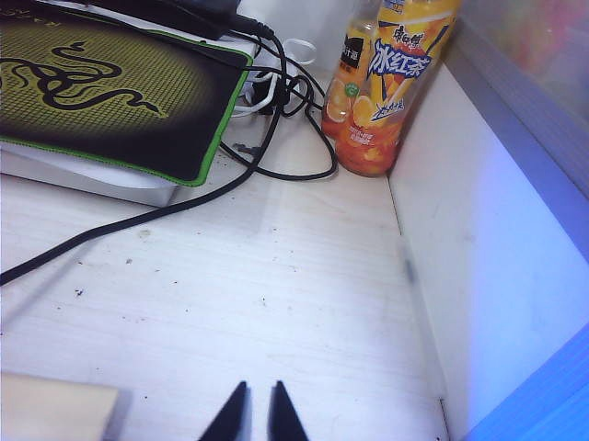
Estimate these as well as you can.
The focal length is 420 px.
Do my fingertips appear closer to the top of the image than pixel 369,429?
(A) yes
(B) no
A
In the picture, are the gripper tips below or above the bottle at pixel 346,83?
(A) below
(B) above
A
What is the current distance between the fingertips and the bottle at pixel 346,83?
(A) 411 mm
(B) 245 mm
A
